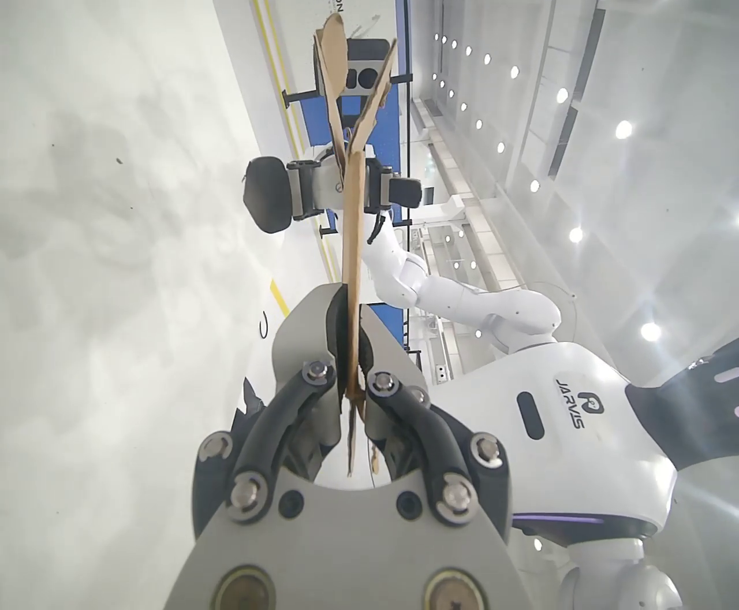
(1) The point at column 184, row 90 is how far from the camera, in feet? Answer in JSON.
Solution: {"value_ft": 1.1}
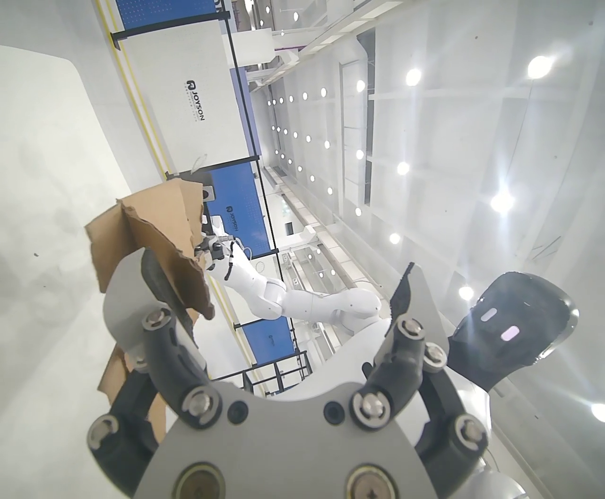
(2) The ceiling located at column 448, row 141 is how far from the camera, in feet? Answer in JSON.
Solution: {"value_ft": 12.0}
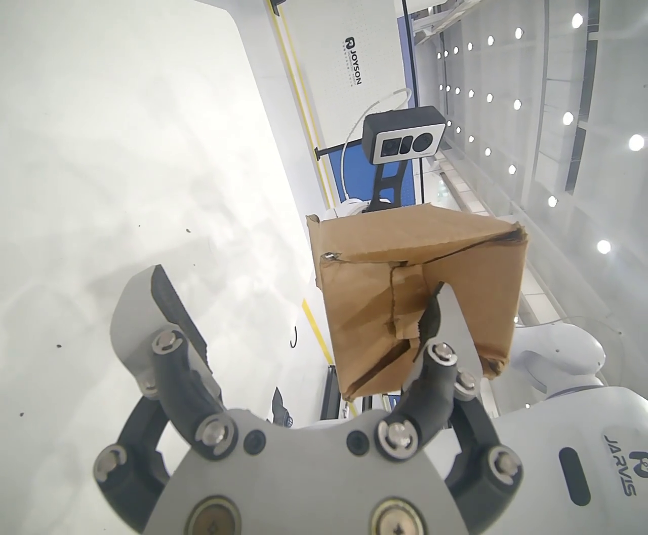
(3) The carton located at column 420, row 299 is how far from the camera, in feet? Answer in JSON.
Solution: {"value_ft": 0.4}
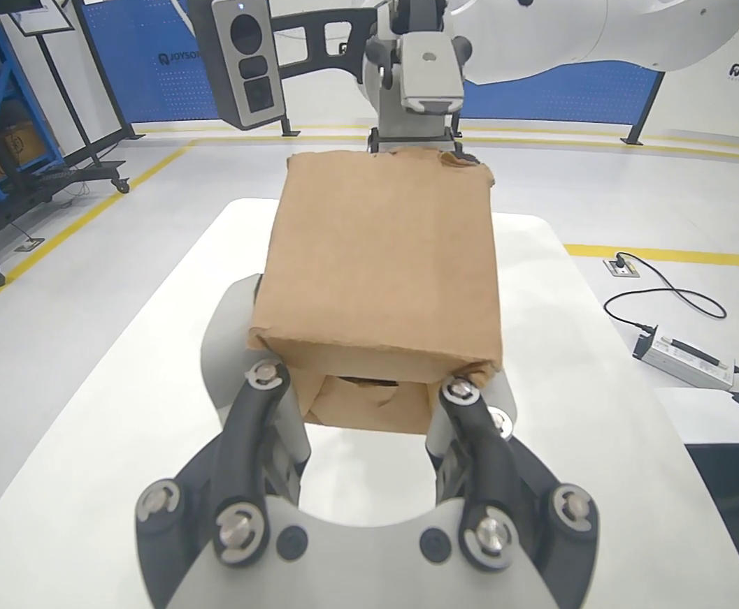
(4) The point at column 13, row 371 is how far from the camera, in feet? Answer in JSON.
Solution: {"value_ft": 3.5}
